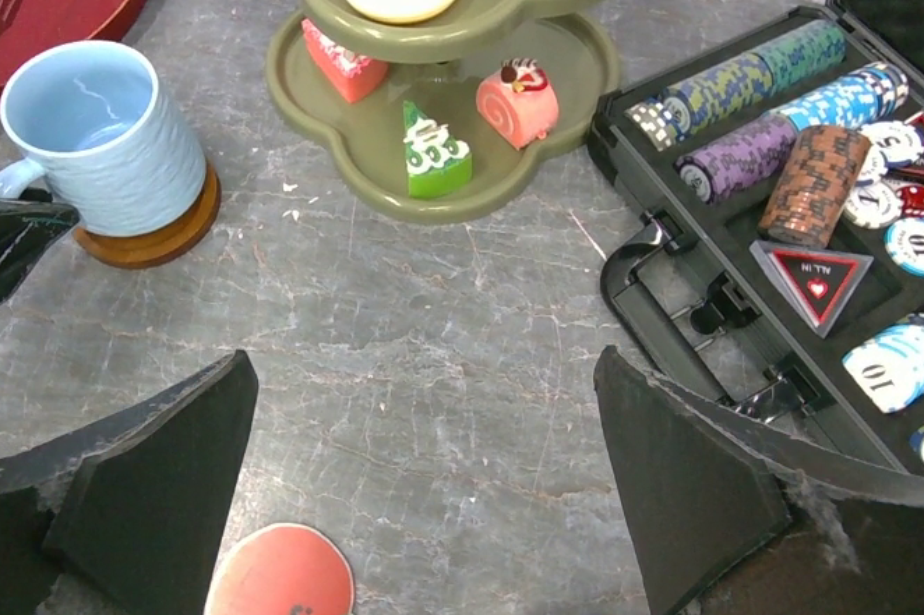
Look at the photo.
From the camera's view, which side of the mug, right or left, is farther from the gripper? Left.
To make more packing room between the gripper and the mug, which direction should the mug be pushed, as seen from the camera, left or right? Left.
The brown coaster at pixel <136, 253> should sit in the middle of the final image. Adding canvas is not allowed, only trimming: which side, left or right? Right.
